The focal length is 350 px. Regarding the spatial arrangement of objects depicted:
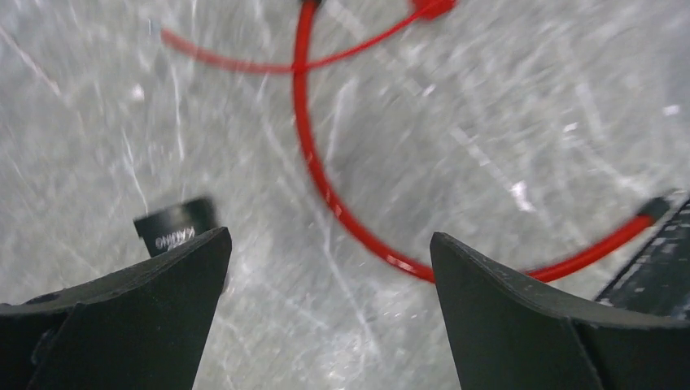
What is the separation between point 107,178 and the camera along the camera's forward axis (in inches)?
11.88

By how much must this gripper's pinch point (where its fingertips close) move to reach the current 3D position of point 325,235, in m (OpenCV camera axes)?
(-0.011, 0.017, 0.167)

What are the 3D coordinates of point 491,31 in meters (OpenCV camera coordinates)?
(0.139, -0.157, 0.329)

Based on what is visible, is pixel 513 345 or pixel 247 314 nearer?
pixel 513 345

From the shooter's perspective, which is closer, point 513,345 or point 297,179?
point 513,345

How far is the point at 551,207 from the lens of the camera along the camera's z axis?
332 mm

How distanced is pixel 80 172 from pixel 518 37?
416 mm

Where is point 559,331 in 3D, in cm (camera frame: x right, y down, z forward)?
(3.8, 2.4, 6.1)

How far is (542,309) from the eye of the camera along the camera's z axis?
2.83 inches

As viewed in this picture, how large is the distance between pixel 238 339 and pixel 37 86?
279 mm

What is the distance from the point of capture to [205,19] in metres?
0.309

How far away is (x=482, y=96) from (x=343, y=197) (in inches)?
6.36

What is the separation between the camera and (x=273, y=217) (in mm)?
313

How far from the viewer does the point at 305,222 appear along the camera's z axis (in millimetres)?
315

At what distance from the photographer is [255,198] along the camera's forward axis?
31.1cm

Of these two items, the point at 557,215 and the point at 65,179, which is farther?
the point at 557,215

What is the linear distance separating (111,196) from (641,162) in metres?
0.496

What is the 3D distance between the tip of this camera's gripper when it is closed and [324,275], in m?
0.175

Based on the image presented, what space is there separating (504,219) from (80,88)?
15.61 inches

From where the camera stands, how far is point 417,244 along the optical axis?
0.322 m

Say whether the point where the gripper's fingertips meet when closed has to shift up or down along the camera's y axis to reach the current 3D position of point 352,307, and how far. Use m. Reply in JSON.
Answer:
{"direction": "down", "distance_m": 0.082}

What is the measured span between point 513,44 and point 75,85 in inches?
15.67

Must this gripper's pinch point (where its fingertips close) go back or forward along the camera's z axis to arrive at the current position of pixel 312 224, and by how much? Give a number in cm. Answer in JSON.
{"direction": "forward", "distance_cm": 16.6}

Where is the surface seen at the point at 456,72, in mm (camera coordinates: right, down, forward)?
(104, -116, 326)

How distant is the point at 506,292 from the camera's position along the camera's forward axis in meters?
0.084
